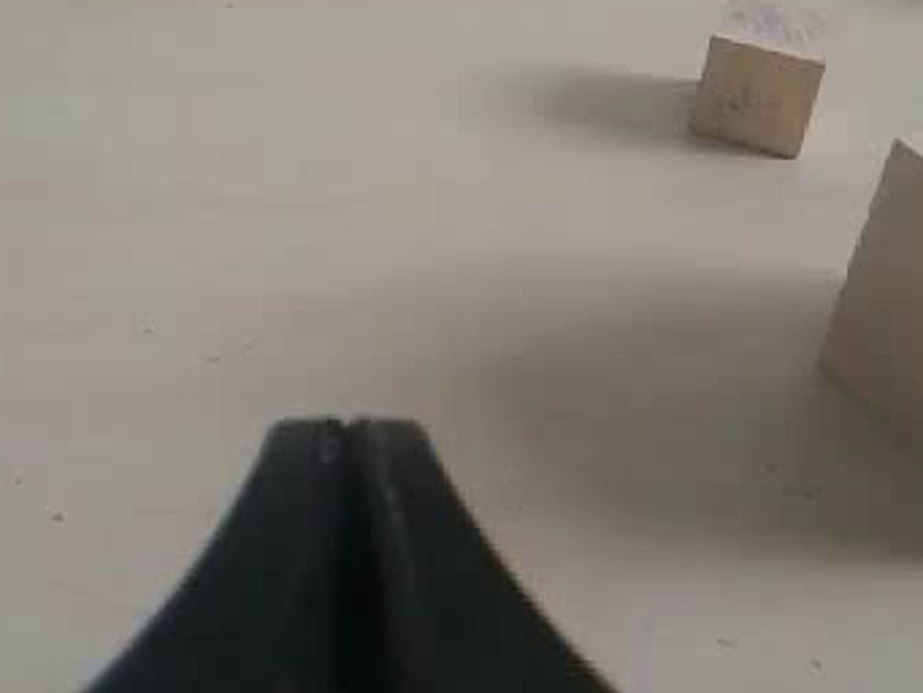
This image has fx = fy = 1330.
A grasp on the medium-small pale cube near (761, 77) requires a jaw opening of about 37 mm.
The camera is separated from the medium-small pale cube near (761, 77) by 461 mm.
